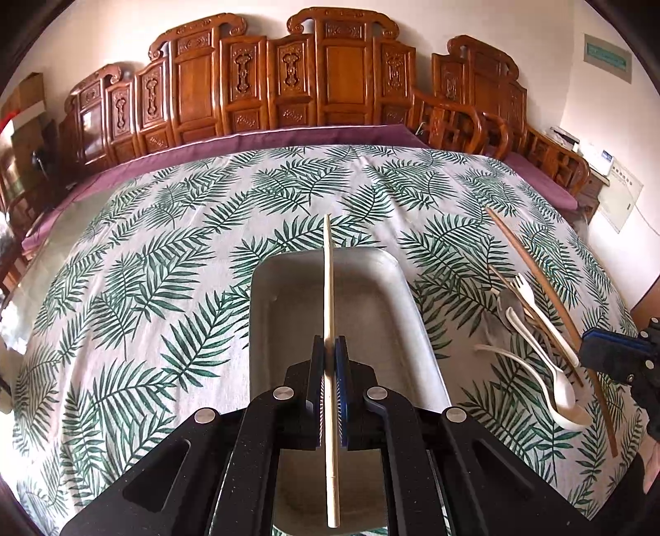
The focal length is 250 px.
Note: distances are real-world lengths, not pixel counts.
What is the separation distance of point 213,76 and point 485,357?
135.3 cm

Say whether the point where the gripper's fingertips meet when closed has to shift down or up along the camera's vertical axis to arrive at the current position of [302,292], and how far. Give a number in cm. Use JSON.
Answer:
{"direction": "up", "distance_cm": 2.3}

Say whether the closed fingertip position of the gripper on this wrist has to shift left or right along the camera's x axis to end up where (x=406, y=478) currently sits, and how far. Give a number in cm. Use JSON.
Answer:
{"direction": "right", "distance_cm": 1.8}

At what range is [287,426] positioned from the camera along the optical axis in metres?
0.070

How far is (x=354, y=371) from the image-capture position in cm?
9.2

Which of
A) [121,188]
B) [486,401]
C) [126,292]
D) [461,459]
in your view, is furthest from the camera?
[121,188]

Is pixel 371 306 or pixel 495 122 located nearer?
pixel 371 306

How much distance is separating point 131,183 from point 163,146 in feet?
2.386

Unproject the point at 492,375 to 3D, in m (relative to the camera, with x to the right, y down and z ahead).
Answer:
(0.155, 0.090, 0.194)

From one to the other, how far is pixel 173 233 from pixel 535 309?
49.2cm

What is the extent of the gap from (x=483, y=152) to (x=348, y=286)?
74.8 cm

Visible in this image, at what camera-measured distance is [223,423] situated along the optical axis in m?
0.066

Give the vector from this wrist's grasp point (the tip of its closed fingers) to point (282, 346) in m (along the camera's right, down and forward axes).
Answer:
(-0.041, 0.022, 0.081)

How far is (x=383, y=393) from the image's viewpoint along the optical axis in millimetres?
78

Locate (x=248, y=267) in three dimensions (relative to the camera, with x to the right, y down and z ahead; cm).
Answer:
(-9.0, -1.5, 27.4)

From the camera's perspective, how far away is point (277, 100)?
91.6 centimetres

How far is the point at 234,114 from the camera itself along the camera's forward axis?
0.922 m

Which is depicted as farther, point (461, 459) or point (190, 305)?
point (190, 305)

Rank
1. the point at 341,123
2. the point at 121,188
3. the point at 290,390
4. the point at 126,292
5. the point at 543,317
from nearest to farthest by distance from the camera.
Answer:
1. the point at 290,390
2. the point at 543,317
3. the point at 126,292
4. the point at 121,188
5. the point at 341,123

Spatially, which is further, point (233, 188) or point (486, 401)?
point (233, 188)

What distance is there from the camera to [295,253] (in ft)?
0.698

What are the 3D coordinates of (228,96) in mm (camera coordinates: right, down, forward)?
(-461, -837, 862)

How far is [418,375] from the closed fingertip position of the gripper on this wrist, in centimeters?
9.1

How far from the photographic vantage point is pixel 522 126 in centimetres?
99.3

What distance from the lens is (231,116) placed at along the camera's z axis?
0.926m

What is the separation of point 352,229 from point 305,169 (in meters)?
0.197

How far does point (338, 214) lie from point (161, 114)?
1.207 metres
